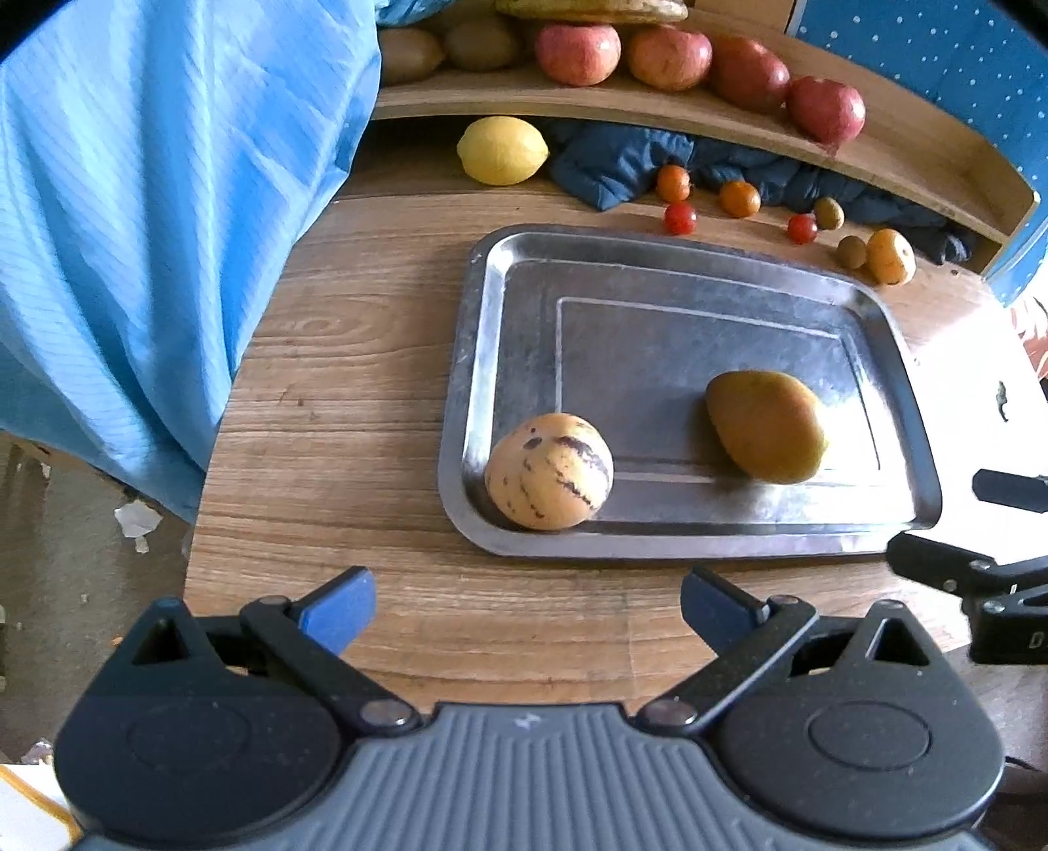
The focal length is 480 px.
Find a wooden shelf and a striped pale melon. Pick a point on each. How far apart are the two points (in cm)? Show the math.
Wooden shelf: at (590, 102), depth ~ 27.0 cm
Striped pale melon: at (549, 480), depth ~ 16.0 cm
Gap in the image plane ~ 25.6 cm
Depth gap = 27.0 - 16.0 = 11.0 cm
Straight-line distance = sqrt(gap in the image plane**2 + depth gap**2) = sqrt(25.6**2 + 11.0**2) = 27.9 cm
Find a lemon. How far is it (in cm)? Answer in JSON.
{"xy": [503, 151], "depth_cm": 28.1}
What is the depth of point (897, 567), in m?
0.135
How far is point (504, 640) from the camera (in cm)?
16.8
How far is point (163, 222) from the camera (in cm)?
16.6
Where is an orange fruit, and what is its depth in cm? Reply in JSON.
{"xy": [891, 257], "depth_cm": 26.9}
